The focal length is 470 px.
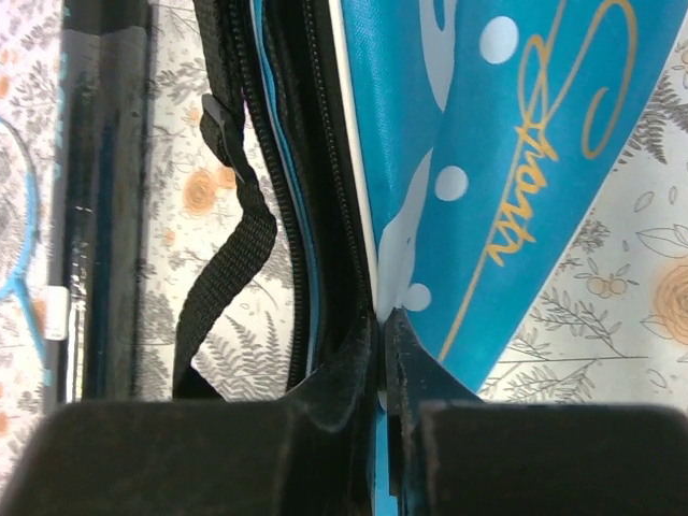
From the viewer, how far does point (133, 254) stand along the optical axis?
435 mm

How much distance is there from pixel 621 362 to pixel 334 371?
0.667 ft

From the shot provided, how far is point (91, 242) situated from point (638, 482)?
44.3cm

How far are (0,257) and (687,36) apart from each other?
2.298ft

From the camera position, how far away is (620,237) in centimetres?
23.3

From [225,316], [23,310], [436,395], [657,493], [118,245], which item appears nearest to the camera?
[657,493]

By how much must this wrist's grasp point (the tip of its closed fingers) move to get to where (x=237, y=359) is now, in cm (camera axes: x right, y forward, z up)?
(-9.7, 22.8, -6.1)

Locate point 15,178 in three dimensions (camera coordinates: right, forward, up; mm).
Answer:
(-384, 579, 93)

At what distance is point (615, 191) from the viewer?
0.236 meters

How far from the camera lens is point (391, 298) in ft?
0.444

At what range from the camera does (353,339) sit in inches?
4.48

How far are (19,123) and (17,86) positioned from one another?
1.84 inches

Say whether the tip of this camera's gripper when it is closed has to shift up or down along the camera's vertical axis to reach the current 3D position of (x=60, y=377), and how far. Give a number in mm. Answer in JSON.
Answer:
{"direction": "down", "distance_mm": 78}

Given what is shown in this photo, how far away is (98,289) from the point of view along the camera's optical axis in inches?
16.02

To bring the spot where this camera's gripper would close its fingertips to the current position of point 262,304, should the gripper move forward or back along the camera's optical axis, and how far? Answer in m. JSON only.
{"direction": "forward", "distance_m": 0.216}

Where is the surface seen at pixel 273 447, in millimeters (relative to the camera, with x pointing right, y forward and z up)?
(-5, 33, -13)

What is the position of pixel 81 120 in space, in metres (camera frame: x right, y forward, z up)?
(-0.218, 0.407, 0.114)

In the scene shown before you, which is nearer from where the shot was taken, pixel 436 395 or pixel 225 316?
pixel 436 395

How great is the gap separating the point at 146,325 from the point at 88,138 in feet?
0.551

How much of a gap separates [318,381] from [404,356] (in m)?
0.021

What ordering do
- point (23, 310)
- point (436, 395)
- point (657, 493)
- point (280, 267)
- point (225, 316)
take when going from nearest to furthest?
point (657, 493)
point (436, 395)
point (280, 267)
point (225, 316)
point (23, 310)

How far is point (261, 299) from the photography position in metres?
0.366

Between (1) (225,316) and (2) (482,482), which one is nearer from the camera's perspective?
(2) (482,482)

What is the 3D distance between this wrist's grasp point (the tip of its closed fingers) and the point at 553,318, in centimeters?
14.5

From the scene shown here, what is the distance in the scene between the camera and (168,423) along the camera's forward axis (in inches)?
1.36

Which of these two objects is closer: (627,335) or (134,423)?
(134,423)

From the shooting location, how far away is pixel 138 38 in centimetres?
43.6
